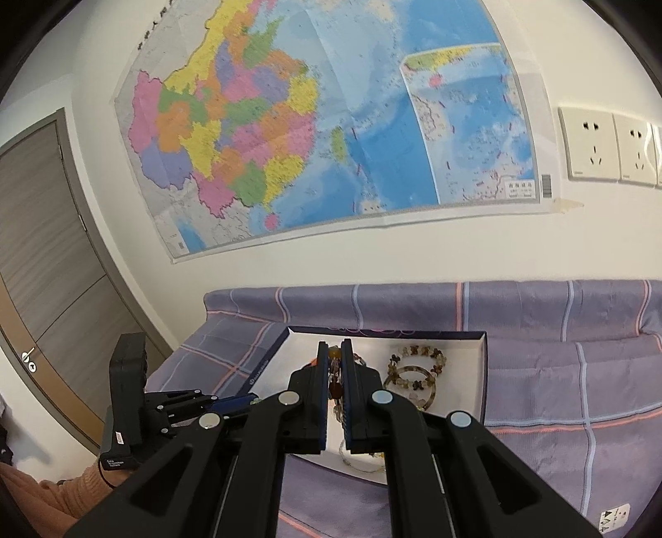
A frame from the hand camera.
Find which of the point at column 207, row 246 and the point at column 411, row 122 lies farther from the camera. the point at column 207, row 246
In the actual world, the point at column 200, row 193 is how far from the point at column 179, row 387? about 15.8 in
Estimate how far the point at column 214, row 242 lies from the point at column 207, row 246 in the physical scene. about 1.6 in
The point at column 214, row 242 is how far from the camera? about 21.3 in
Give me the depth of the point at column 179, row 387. about 15.5 in
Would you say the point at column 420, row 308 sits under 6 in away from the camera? no
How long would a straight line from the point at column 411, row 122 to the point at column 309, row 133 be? about 5.4 in
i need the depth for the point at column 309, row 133 about 11.7 in
